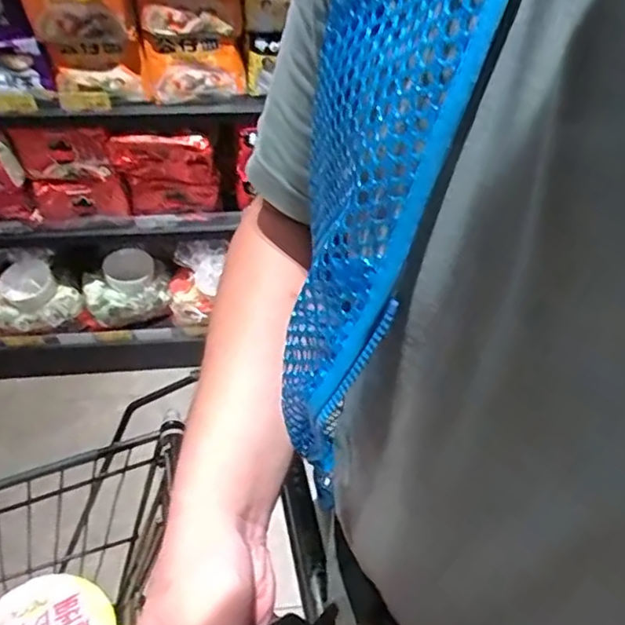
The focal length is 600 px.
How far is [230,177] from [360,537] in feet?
3.769

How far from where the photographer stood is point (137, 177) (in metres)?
1.260

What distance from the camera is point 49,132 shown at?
112.7cm

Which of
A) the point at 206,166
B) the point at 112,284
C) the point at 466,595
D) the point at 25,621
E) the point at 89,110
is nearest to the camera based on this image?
the point at 466,595

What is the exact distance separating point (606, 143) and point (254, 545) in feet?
0.874

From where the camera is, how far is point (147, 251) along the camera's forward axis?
1435 mm

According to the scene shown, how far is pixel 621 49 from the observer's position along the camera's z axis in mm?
164

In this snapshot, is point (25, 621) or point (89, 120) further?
point (89, 120)

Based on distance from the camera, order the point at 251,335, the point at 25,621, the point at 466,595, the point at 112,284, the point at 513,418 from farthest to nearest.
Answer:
the point at 112,284
the point at 25,621
the point at 251,335
the point at 466,595
the point at 513,418

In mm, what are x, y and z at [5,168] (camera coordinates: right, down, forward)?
(-559, -262, 1142)

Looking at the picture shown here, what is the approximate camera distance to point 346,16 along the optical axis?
248 mm

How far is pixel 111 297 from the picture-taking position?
148.2cm

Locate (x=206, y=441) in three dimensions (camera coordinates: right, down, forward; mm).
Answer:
(-60, 74, 346)

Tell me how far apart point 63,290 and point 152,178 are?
40.3 centimetres

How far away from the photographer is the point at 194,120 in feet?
3.870

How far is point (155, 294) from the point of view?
153.2cm

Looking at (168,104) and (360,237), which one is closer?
(360,237)

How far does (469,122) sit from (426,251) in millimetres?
49

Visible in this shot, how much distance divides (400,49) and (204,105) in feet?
3.374

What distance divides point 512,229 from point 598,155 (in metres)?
0.036

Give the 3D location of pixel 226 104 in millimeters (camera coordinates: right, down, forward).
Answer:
(-165, -402, 1192)

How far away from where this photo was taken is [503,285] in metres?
0.205

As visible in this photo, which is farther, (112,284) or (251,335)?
(112,284)
